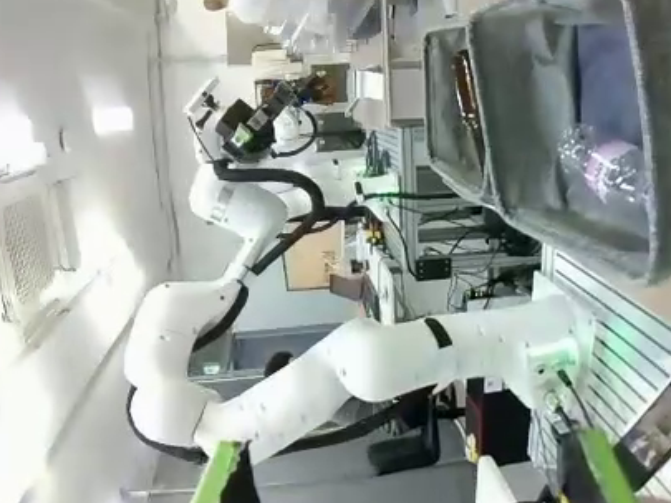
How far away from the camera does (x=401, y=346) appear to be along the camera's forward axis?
0.84m

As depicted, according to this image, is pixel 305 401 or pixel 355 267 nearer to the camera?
pixel 305 401

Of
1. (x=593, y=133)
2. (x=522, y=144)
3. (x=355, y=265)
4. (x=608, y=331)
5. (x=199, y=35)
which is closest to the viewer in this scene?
(x=593, y=133)

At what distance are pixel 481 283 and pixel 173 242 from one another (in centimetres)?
410.2

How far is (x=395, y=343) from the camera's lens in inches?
33.02

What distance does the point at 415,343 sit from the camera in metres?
0.85

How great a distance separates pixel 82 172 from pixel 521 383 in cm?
344.0

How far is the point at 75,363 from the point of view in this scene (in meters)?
3.27

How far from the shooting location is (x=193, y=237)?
5906mm

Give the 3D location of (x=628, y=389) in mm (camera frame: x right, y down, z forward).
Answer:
(409, 194, 747)

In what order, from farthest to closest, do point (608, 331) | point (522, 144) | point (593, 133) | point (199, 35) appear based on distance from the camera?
1. point (199, 35)
2. point (608, 331)
3. point (522, 144)
4. point (593, 133)

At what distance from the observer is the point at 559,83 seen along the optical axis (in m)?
0.57

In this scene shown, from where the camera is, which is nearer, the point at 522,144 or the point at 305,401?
the point at 522,144

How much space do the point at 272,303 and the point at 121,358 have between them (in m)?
2.23

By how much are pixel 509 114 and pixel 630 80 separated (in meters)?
0.15

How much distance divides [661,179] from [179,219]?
228.41 inches

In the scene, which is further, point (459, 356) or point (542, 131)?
point (459, 356)

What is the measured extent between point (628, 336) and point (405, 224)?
1575 mm

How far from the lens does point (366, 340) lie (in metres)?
0.83

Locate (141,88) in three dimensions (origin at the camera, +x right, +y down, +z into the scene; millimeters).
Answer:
(-1763, -1464, 5046)

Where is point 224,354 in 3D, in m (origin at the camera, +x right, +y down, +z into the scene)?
(-1.165, 1.063, 6.051)

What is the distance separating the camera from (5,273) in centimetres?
257.4

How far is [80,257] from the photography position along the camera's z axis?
3.48 metres
